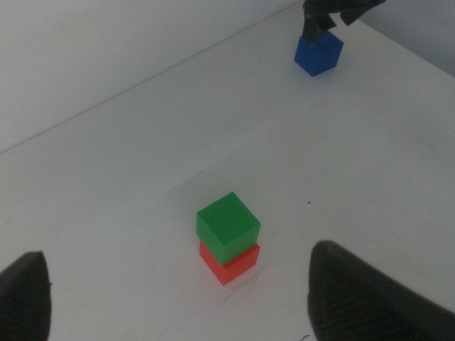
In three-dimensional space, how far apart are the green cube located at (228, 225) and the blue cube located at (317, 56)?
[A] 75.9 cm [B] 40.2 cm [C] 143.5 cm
[B] 40.2 cm
